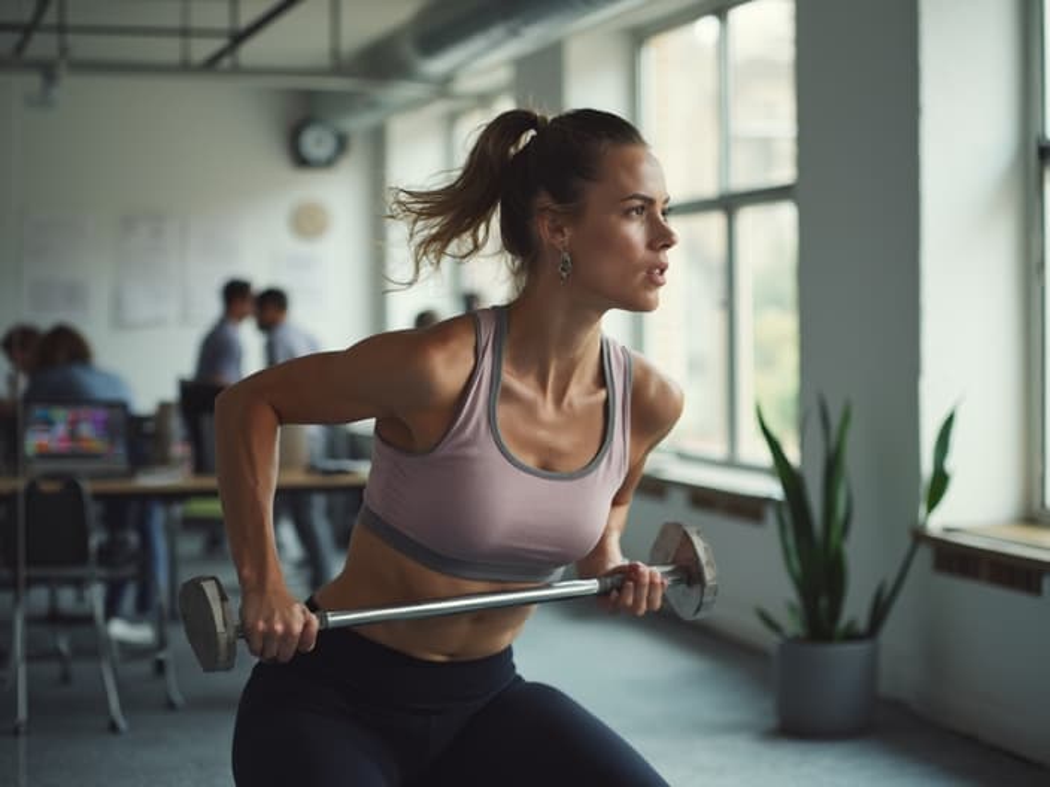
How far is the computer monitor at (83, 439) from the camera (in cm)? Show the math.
Opposite edges: (23, 439), (127, 439)
Real size ~ 37.0 cm
Size in pixels = 127 - 23 = 104 px
Focal length ~ 1450 px
Distance = focal length * real size / size in pixels = 1450 * 37.0 / 104 = 515.9 cm
